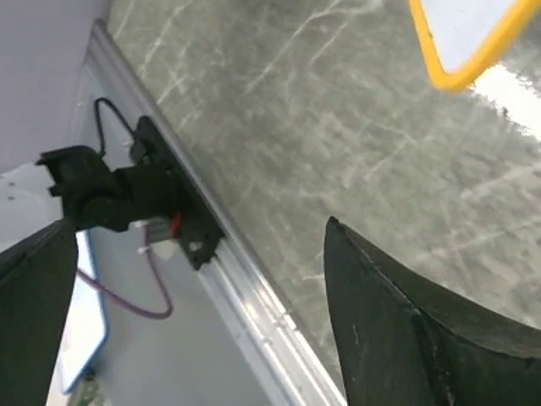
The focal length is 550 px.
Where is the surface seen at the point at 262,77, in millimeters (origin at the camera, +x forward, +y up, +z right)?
(497, 114, -8)

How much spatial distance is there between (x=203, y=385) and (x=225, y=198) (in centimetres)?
23.3

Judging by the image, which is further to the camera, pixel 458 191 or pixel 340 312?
pixel 458 191

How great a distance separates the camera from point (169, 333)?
0.702 metres

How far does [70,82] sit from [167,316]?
1.294ft

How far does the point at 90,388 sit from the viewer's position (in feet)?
3.078

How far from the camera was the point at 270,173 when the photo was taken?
0.509 metres

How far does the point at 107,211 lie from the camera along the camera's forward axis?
56.0cm

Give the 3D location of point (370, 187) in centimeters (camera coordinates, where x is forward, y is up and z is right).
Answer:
(42.2, 1.2, 7.4)

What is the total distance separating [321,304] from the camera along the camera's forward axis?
0.482m

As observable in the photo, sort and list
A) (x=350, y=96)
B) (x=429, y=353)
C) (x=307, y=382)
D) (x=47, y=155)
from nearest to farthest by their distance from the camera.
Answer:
(x=429, y=353) < (x=350, y=96) < (x=307, y=382) < (x=47, y=155)

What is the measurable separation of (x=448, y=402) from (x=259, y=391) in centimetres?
52.1

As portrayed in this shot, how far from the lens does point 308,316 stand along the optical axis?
49.7cm

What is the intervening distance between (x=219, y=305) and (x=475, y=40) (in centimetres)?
46.7

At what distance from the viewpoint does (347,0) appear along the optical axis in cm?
40.9

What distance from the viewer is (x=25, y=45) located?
72.4 centimetres

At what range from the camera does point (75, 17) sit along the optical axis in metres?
0.733

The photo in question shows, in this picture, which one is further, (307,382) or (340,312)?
(307,382)

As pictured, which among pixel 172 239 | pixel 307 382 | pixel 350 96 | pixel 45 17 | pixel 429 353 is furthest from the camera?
pixel 45 17

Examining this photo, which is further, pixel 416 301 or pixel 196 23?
pixel 196 23

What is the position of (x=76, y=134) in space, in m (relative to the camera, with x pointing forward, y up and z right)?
(0.867, 0.112, -0.315)

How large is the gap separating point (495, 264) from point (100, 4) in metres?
0.620

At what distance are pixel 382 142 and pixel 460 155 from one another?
0.061 meters
